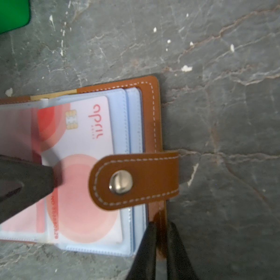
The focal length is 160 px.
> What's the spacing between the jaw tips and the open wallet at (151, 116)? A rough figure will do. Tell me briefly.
The open wallet at (151, 116) is located 6 cm from the end effector's fingertips.
